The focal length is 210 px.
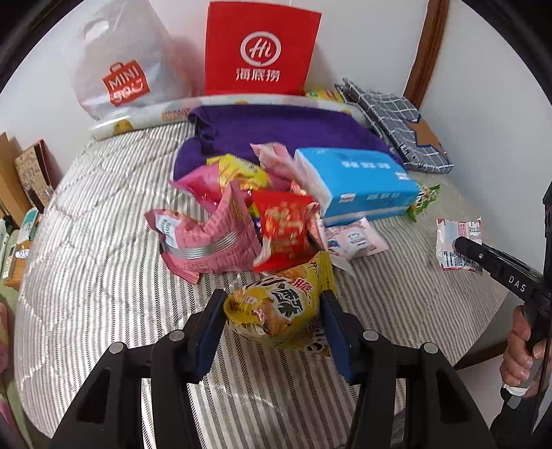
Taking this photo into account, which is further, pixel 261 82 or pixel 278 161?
pixel 261 82

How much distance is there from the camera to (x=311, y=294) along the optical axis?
10.1 cm

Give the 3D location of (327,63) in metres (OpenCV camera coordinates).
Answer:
(0.152, -0.480, 0.487)

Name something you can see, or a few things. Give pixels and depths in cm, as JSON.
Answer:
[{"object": "striped bed", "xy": [103, 214], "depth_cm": 20.7}, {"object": "puffy yellow snack bag", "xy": [280, 308], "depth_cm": 8.5}]

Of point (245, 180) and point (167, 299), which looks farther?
point (245, 180)

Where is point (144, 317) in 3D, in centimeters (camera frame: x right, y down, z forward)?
(-11.2, 7.7, 14.5)

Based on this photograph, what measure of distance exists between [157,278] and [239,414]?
0.136m

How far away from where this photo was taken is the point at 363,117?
0.461 metres

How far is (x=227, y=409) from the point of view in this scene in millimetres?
110

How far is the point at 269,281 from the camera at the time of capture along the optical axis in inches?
3.97

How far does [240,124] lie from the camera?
375mm

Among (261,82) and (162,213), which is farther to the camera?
(261,82)

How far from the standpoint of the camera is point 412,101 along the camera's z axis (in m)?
0.579

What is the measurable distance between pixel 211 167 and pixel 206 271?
0.098m

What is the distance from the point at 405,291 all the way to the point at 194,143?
0.310 meters

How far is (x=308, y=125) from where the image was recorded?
1.339ft

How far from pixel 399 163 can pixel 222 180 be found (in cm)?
30.6

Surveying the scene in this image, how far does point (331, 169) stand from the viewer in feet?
0.703
